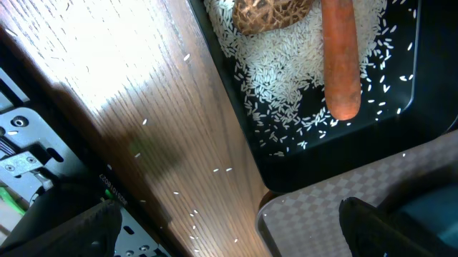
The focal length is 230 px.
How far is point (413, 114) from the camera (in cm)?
23.7
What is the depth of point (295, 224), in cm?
32.2
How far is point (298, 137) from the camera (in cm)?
24.5
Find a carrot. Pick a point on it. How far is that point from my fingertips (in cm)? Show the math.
Where the fingertips would meet: at (228, 211), depth ≈ 9.5 cm
Carrot: at (342, 86), depth ≈ 18.9 cm
Ahead = object depth − fingertip depth = 18.9 − 9.5 = 9.4 cm
Right of the fingertips ≈ 9.2 cm
Down from the fingertips ≈ -6.8 cm
Straight-line distance = √(ahead² + right² + down²) = √(9.4² + 9.2² + (-6.8)²) = 14.8 cm
